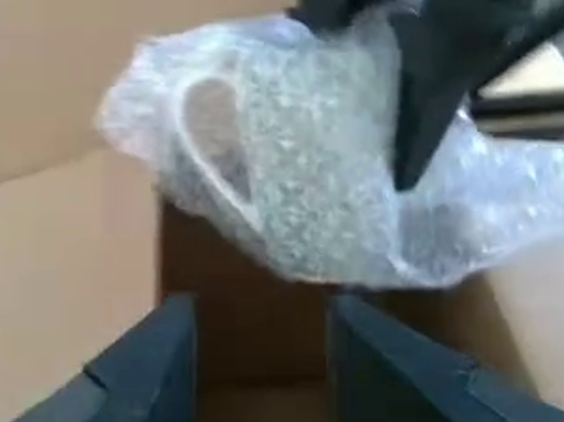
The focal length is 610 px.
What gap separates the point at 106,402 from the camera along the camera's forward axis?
0.208ft

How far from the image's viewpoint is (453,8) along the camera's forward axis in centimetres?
21.0

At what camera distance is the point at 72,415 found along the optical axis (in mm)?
60

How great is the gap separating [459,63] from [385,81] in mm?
25

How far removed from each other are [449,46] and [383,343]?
0.156 meters

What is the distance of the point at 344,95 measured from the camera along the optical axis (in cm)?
22.8

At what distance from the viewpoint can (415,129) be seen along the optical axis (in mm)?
232

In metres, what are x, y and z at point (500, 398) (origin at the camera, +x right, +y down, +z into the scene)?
(0.024, 0.021, 0.071)

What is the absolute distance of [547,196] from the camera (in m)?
0.248

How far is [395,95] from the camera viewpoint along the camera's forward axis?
229 mm

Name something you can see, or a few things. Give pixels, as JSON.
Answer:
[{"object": "mug", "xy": [329, 159]}]

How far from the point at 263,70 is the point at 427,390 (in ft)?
0.581

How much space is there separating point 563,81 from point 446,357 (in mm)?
721

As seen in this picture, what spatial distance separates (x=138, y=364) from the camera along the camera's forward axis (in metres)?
0.073

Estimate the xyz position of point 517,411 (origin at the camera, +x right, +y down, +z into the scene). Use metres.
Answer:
(0.025, 0.022, 0.068)
